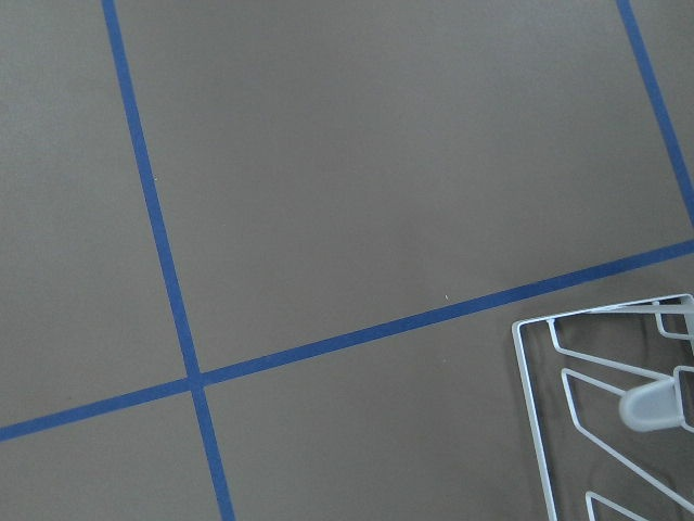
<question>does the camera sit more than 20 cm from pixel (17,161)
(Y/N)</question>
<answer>Y</answer>
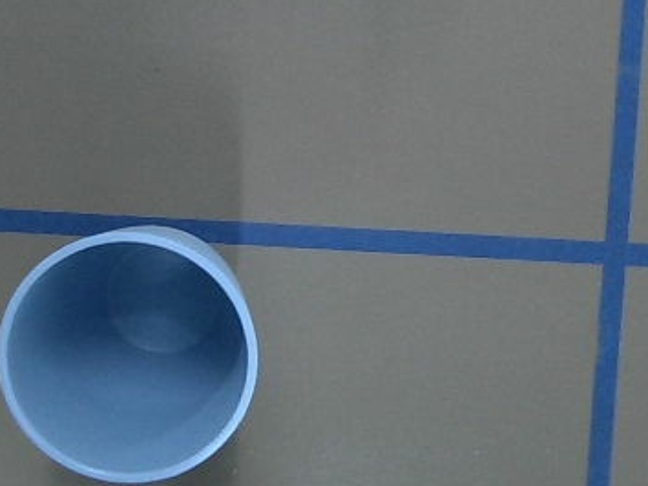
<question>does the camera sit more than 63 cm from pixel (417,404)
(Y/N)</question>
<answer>N</answer>
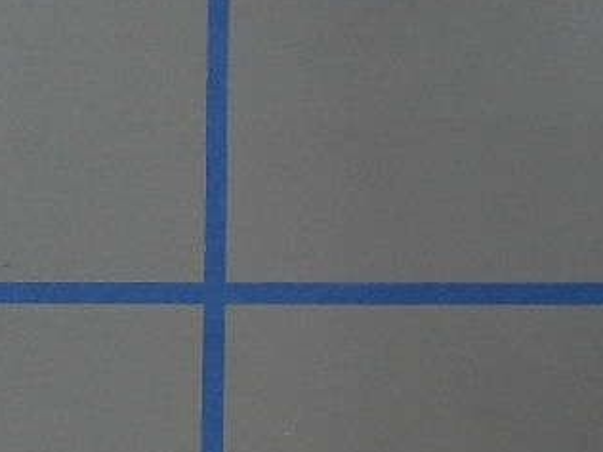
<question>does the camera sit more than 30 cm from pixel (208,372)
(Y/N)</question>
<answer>Y</answer>
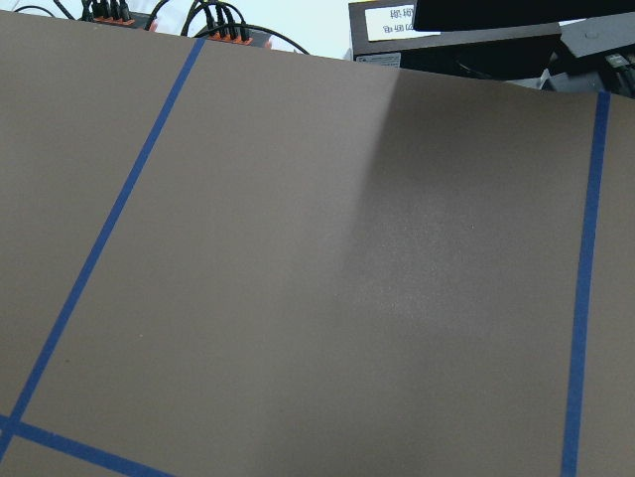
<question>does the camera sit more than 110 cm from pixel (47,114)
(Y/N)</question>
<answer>N</answer>
